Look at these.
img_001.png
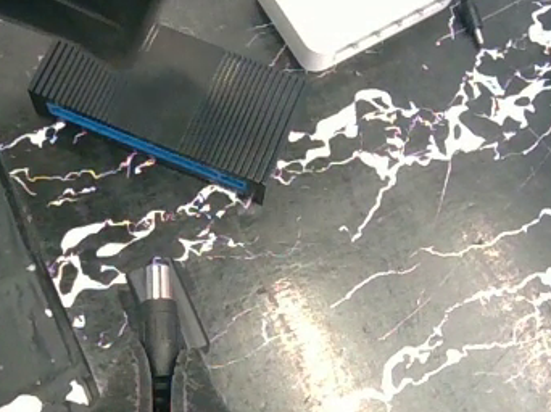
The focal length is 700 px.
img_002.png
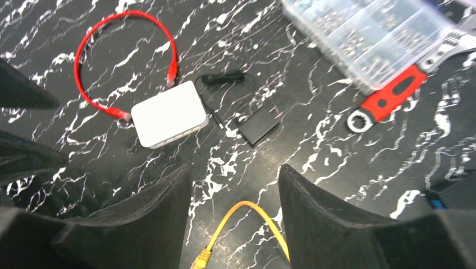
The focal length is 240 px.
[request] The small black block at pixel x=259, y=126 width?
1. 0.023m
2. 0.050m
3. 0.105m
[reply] 2. 0.050m
